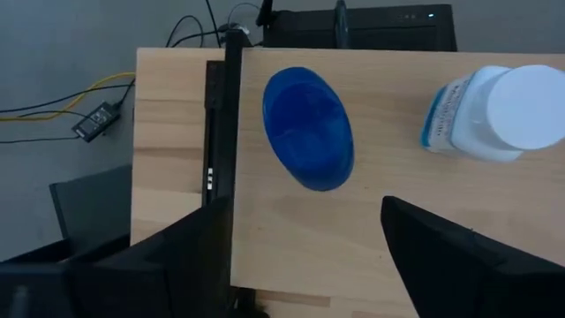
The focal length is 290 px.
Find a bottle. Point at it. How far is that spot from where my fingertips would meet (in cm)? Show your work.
Where the fingertips would meet: at (311, 211), depth ≈ 11.0 cm
Bottle: at (494, 110), depth ≈ 13.1 cm
Ahead = object depth - fingertip depth = 13.1 - 11.0 = 2.1 cm
Right of the fingertips ≈ 8.7 cm
Down from the fingertips ≈ -4.3 cm
Distance = sqrt(ahead^2 + right^2 + down^2) = sqrt(2.1^2 + 8.7^2 + (-4.3)^2) = 9.9 cm
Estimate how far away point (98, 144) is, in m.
1.243
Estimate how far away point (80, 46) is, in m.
1.317
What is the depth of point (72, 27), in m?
1.317
